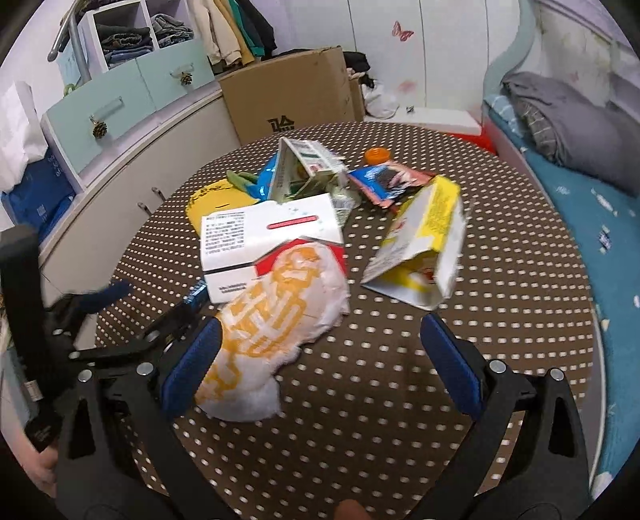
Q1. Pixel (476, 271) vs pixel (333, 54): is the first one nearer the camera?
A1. Yep

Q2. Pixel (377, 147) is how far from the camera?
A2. ~32.2 cm

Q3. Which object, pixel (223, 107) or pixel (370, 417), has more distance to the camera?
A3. Pixel (223, 107)

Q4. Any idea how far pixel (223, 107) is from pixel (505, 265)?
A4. ~106.3 cm

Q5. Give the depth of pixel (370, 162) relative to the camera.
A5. ~28.4 cm

